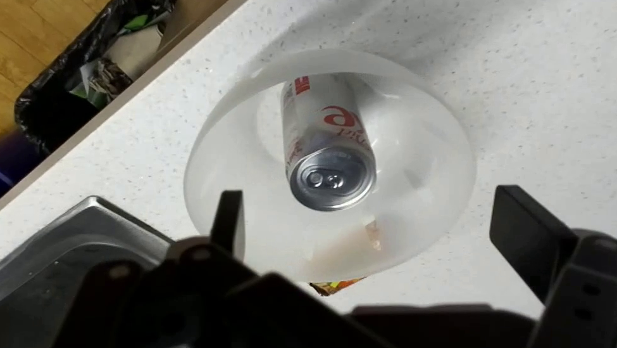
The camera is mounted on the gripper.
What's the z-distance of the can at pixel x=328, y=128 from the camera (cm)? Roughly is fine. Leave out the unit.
28
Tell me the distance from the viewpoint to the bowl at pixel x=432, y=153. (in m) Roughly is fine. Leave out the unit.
0.36
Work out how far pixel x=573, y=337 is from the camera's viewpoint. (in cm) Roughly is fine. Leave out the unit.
8
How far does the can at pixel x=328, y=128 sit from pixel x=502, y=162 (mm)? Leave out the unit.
225
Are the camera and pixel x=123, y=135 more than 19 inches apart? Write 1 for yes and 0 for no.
0
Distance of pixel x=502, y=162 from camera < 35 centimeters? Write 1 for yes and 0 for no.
0
